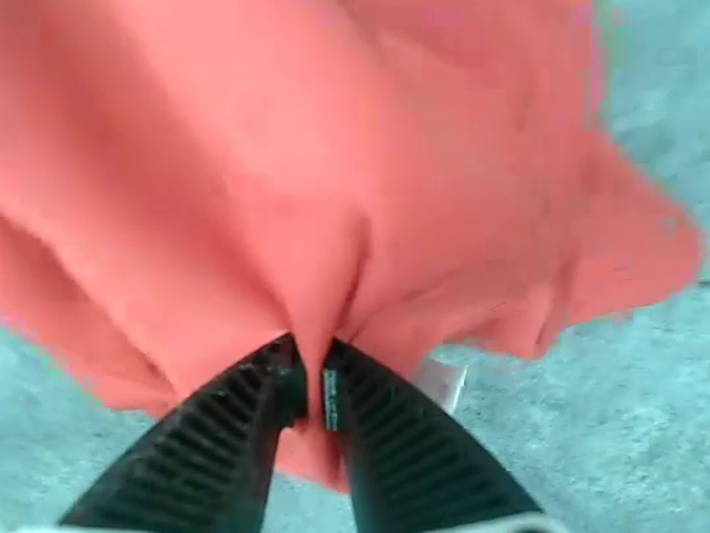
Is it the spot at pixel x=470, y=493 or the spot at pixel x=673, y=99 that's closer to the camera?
spot at pixel x=470, y=493
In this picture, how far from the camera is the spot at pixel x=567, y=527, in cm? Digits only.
25.2
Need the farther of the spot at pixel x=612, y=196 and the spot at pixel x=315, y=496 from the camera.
spot at pixel x=315, y=496
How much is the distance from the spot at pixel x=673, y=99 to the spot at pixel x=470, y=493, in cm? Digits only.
12.9
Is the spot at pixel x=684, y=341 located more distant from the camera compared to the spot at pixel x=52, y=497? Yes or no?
no
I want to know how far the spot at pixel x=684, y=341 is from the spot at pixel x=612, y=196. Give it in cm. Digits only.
6.6
